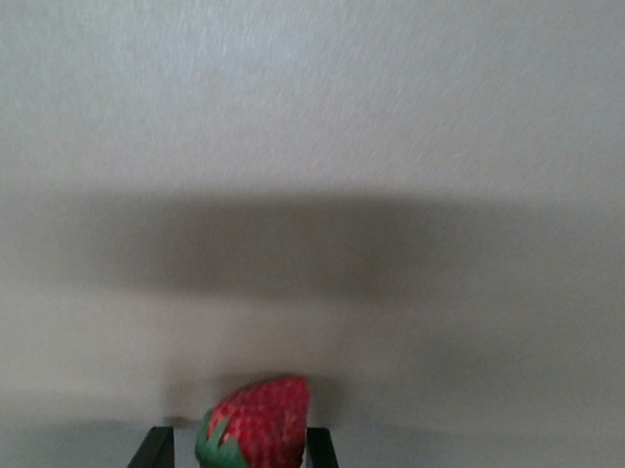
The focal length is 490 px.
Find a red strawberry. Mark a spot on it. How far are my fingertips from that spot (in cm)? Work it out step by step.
Where the fingertips would meet: pixel (238, 455), depth ~ 16.4 cm
Red strawberry: pixel (259, 433), depth ~ 12.8 cm
Forward = object depth - fingertip depth = 12.8 - 16.4 = -3.6 cm
Right of the fingertips ~ 0.8 cm
Down from the fingertips ~ -2.0 cm
Distance = sqrt(forward**2 + right**2 + down**2) = sqrt((-3.6)**2 + 0.8**2 + (-2.0)**2) = 4.2 cm
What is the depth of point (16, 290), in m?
0.15
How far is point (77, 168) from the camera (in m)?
0.14
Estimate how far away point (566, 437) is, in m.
0.16
